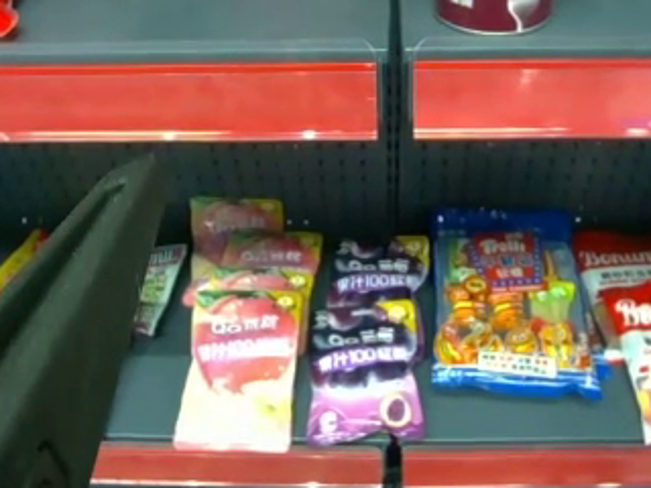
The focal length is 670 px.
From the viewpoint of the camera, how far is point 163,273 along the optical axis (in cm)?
78.2

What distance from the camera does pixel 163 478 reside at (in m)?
0.654

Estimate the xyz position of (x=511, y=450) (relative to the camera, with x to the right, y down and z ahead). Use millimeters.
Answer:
(175, 191, 605)

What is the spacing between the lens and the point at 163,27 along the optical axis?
14.20 inches

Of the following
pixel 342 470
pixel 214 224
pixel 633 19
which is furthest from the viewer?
pixel 214 224

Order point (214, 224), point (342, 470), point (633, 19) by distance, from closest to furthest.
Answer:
point (633, 19) → point (342, 470) → point (214, 224)

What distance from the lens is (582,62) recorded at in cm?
31.0

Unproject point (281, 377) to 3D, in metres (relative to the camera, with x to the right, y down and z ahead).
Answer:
(-0.039, 0.130, 0.656)

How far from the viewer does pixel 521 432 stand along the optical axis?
0.613 metres

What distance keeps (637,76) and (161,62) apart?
239 millimetres

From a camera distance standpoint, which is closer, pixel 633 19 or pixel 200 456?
pixel 633 19

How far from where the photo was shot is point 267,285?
725 mm

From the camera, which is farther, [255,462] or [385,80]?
[255,462]

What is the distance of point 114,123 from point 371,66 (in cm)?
13.9

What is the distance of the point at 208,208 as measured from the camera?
2.654ft

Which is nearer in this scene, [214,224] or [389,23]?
[389,23]

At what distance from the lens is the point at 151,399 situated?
682 millimetres

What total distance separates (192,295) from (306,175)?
0.187 m

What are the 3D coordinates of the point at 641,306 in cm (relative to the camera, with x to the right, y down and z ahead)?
(32.6, 6.4, 65.2)

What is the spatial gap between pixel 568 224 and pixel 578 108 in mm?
465

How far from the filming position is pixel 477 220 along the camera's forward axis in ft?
2.491

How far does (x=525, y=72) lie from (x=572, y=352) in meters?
0.398

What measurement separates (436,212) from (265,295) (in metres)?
0.226
